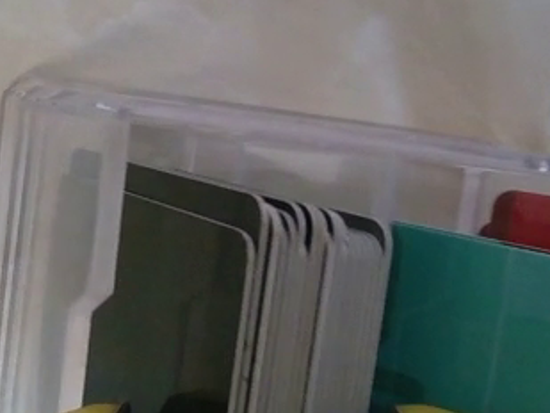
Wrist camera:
(1) The spot at pixel (533, 107) is how far from the camera?
Solution: The camera is 5.8 in from the spot at pixel (533, 107).
(2) Can you tell how far the spot at pixel (452, 59) is from the camera?
Solution: Maybe 5.6 in.
(3) Which has the lower depth value, the spot at pixel (59, 399) or the spot at pixel (202, 342)?
Solution: I'd say the spot at pixel (202, 342).
(4) Tell me the distance from the viewpoint to the spot at pixel (113, 15).
Solution: Somewhere near 4.9 in.
